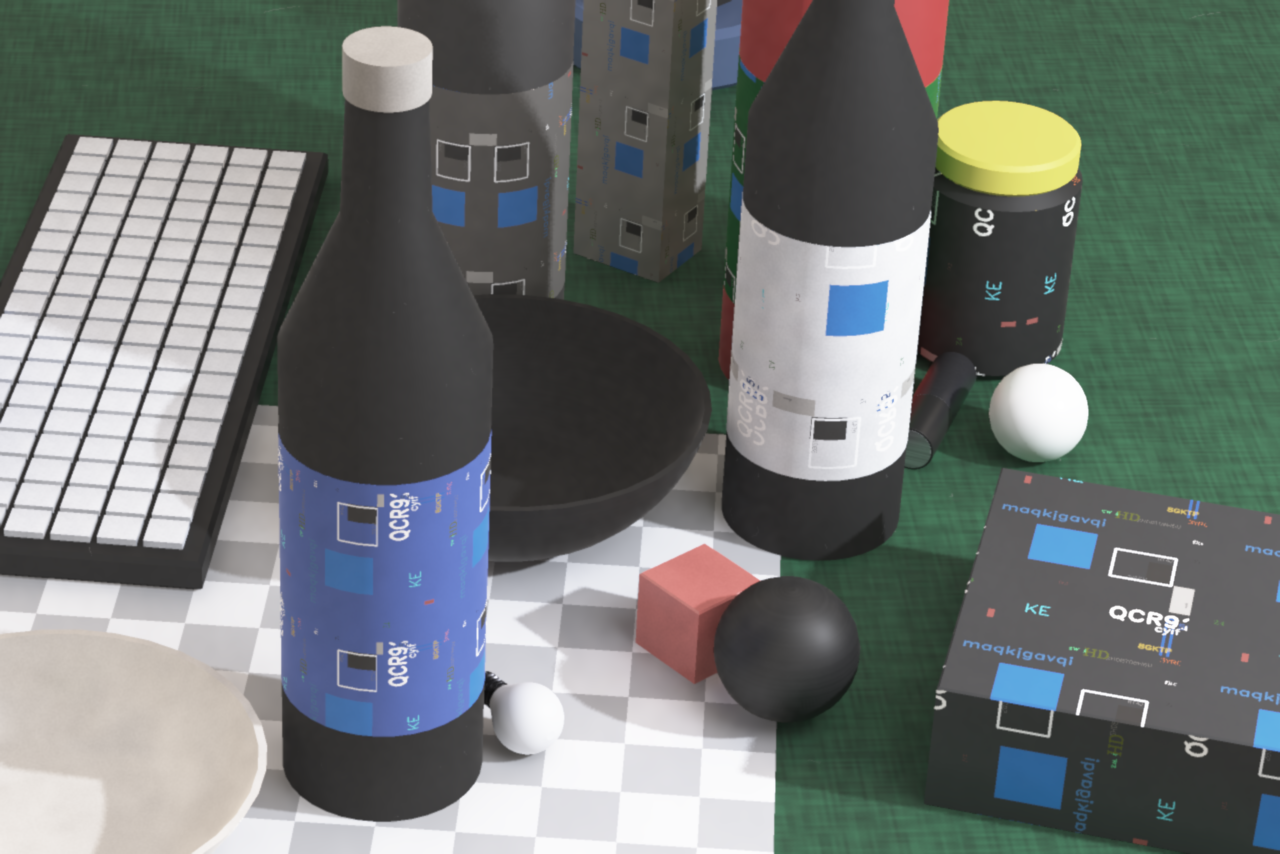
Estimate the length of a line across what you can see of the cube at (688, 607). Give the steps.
Physical span ~ 4.8 cm
Opposite edges: (656, 656), (722, 556)
Span in pixels = sqrt((722 - 656)**2 + (656 - 556)**2) = 120 px
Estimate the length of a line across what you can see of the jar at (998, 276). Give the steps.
Physical span ~ 12.5 cm
Opposite edges: (989, 379), (1014, 103)
Span in pixels = sqrt((1014 - 989)**2 + (379 - 103)**2) = 277 px
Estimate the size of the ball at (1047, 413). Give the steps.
Physical span ~ 4.2 cm
Opposite edges: (989, 413), (1087, 413)
Span in pixels = 1087 - 989 = 98 px
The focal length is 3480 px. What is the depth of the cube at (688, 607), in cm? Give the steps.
Distance from the camera = focal length * physical span / span in pixels = 3480 * 4.8 / 120 = 139.2 cm
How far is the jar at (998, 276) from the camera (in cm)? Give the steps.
Distance from the camera = focal length * physical span / span in pixels = 3480 * 12.5 / 277 = 157.0 cm
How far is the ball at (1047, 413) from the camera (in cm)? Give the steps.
Distance from the camera = focal length * physical span / span in pixels = 3480 * 4.2 / 98 = 149.1 cm
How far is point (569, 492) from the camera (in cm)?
148.0
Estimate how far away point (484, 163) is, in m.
1.489
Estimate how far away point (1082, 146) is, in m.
1.780
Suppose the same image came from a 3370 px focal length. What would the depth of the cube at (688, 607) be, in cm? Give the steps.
Distance from the camera = focal length * physical span / span in pixels = 3370 * 4.8 / 120 = 134.8 cm
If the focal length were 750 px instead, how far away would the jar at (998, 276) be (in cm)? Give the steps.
Distance from the camera = focal length * physical span / span in pixels = 750 * 12.5 / 277 = 33.8 cm
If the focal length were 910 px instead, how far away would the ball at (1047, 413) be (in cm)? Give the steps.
Distance from the camera = focal length * physical span / span in pixels = 910 * 4.2 / 98 = 39.0 cm
